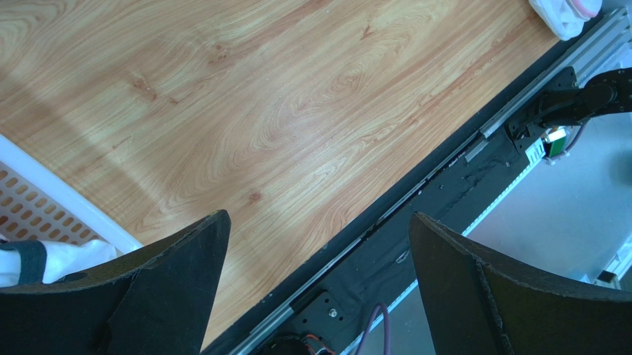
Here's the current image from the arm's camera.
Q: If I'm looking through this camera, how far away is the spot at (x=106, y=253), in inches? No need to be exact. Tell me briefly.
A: 12 inches from the camera.
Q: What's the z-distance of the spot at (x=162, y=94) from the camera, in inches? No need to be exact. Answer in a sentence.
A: It's about 13 inches away.
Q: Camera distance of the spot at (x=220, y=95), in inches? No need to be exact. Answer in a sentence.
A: It's 14 inches away.
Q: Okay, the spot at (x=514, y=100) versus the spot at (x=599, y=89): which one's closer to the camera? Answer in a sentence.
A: The spot at (x=599, y=89) is closer to the camera.
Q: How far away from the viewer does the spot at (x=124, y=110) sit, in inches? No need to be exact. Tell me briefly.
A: Roughly 13 inches.
